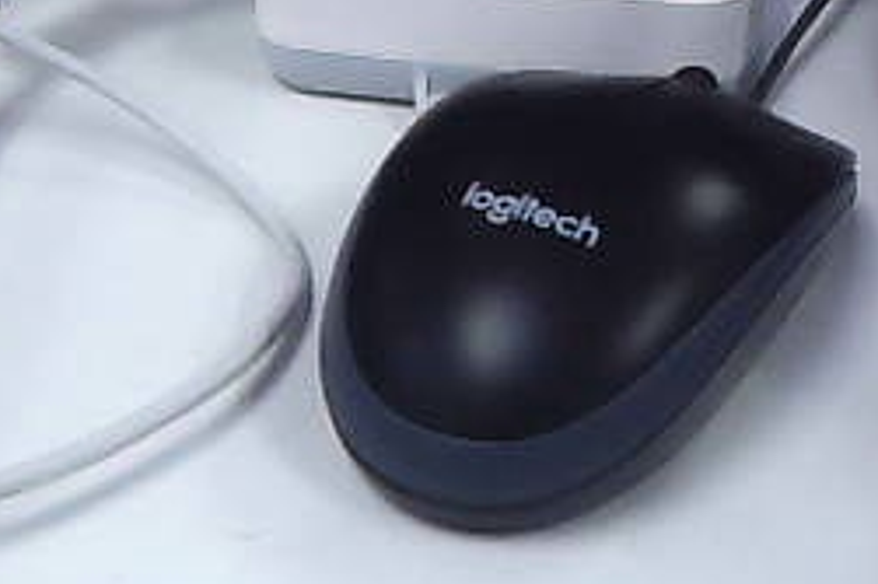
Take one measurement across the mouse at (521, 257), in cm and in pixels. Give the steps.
Real span ≈ 5.8 cm
Edge pixels: (381, 164), (716, 387)
Span in pixels = √((716 - 381)² + (387 - 164)²) = 402 px
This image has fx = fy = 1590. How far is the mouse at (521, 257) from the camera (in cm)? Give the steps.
Distance from the camera = focal length · real span / span in pixels = 1590 · 5.8 / 402 = 22.9 cm
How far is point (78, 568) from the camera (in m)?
0.21
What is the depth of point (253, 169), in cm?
28.5
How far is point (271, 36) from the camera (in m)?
0.30
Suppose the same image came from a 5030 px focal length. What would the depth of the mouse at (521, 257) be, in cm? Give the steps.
Distance from the camera = focal length · real span / span in pixels = 5030 · 5.8 / 402 = 72.6 cm
